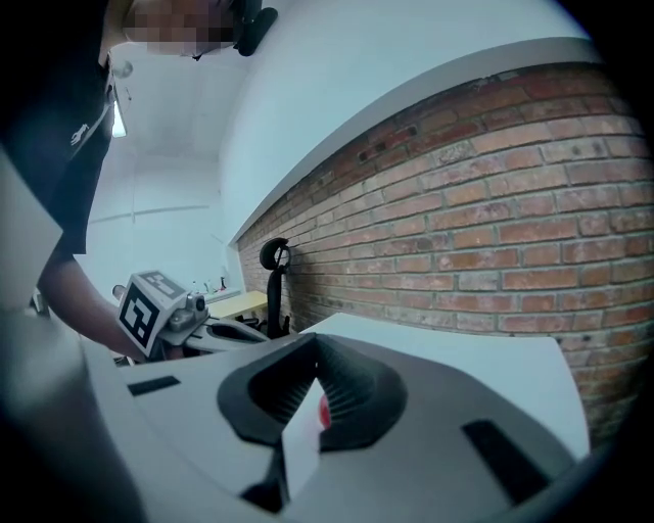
Query: Calculate the distance from the spot at (232, 141) to the spot at (368, 275). (Unit: mm) Answer in a sentence.
Result: The distance is about 1895 mm.
Query: Tell me the distance between the spot at (244, 257) and the spot at (335, 374). (Unit: mm) Tell me briefly.
Result: Close to 1999 mm.
Query: What distance is the spot at (335, 374) from the camera at? (Unit: mm) Answer in a sentence.
Result: The camera is 82 mm from the spot at (335, 374).
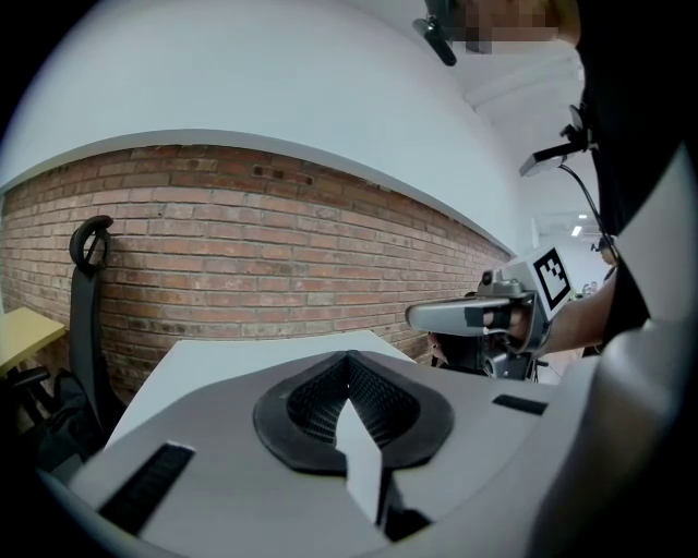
Query: Calculate the distance from the spot at (449, 331) to the brick wall near (273, 250). (Unit: mm) Answer in a sentence.
Result: The distance is about 552 mm.
Query: Tell me the distance between the spot at (360, 348) and the spot at (449, 265). (Unit: mm) Tell me briefly.
Result: Close to 883 mm.
Query: What distance is the brick wall near (273, 250) from the camera at? (Unit: mm) Answer in a sentence.
Result: The camera is 535 mm from the brick wall near (273, 250).
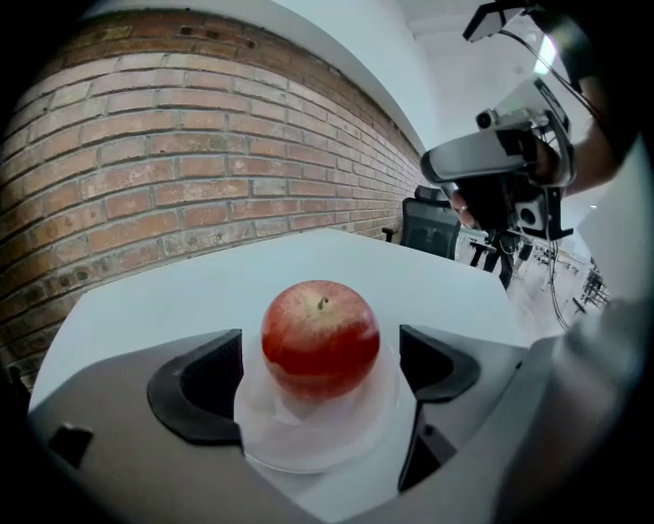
Query: Calculate the distance from the spot at (240, 211) to the spot at (378, 286). (Unit: mm) Answer in a sentence.
Result: The distance is about 372 mm.
Query: Tell me the distance between the spot at (212, 262) and the spot at (344, 185). (Unit: mm) Tell me briefly.
Result: Close to 585 mm.
Query: What distance is the spot at (378, 286) from the camera at? (Unit: mm) Answer in a sentence.
Result: The camera is 242 mm from the spot at (378, 286).
